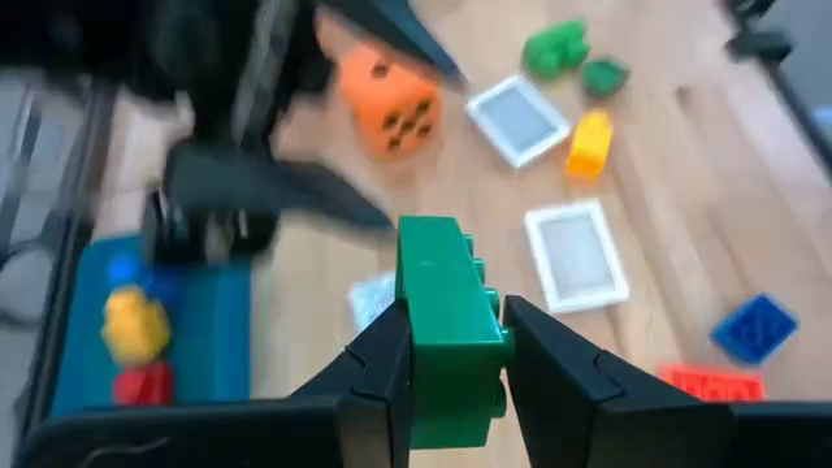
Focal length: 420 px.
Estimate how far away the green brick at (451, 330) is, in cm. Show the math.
Actual size ≈ 1.9 cm
Endpoints: (412, 334), (501, 326)
Apparent size = √((501 − 412)² + (334 − 326)²) = 89 px
Depth = focal length × actual size / apparent size = 420 × 1.9 / 89 = 9.0 cm
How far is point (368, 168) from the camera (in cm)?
43.1
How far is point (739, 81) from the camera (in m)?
0.426
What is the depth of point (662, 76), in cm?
43.7
